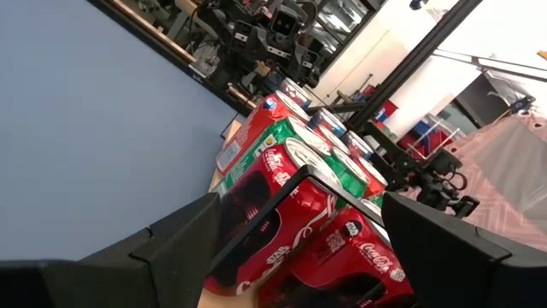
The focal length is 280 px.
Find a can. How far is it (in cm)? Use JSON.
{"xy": [344, 273], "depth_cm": 19.3}
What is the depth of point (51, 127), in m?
0.289
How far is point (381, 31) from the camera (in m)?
3.372
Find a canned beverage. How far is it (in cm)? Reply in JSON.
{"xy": [276, 106], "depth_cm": 30.5}
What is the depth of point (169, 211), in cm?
31.1
